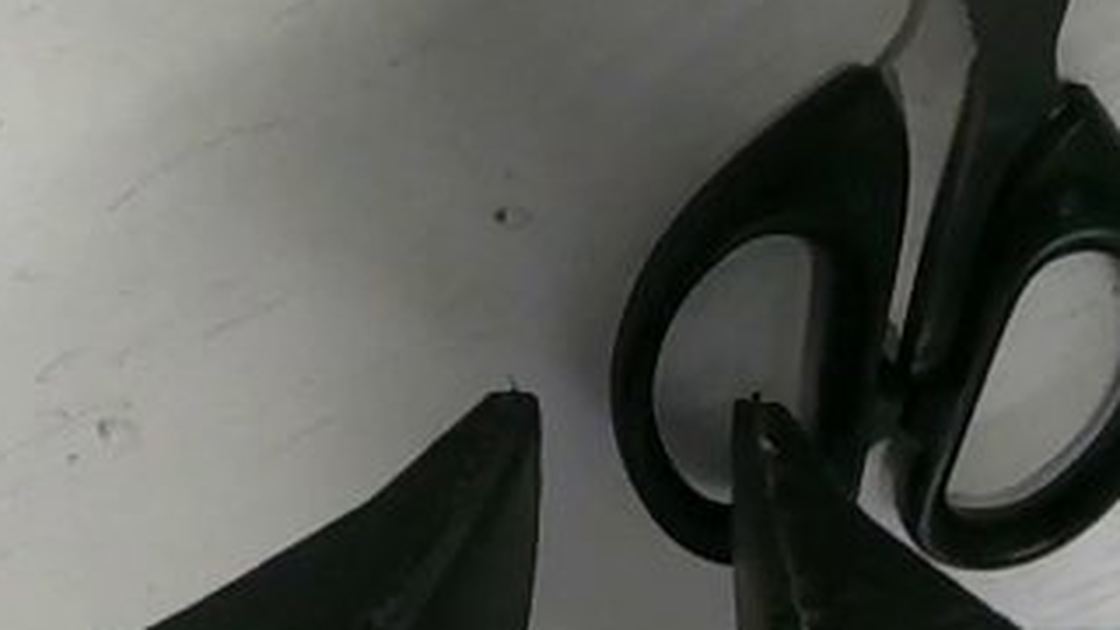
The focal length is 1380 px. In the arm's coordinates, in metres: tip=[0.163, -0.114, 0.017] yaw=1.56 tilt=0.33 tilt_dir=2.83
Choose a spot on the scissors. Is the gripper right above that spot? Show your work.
Scissors: pixel (1044, 183)
Spot straight below the gripper: (628, 406)
Offset right in the image ≈ 0.043 m
Offset up in the image ≈ 0.026 m
Image right, in the arm's axes = (cos(yaw), sin(yaw)) = (cos(1.56), sin(1.56)) = (0.011, 1.000)
Image up, in the arm's axes = (-sin(yaw), cos(yaw)) = (-1.000, 0.011)
Move = offset right × image right + offset up × image up = 0.043 × (0.011, 1.000) + 0.026 × (-1.000, 0.011) = (-0.026, 0.043) m
Target = tip + move = (0.163, -0.114) + (-0.026, 0.043) = (0.137, -0.071) m
Distance to move = √((-0.026)² + 0.043²) = 0.050 m
Lined up (within 0.02 m)? 0.050 ≥ 0.02, so no
